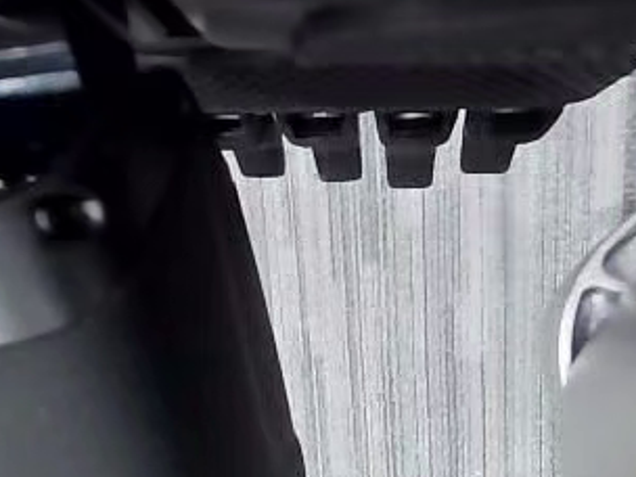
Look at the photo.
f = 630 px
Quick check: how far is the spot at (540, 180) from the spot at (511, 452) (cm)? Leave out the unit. 30.4
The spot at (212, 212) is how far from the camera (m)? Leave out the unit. 0.069
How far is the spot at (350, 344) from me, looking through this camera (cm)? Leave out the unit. 77.5
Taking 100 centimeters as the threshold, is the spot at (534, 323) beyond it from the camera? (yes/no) No.
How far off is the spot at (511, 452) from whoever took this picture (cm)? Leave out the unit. 68.7
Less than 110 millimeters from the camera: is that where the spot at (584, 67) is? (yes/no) Yes.
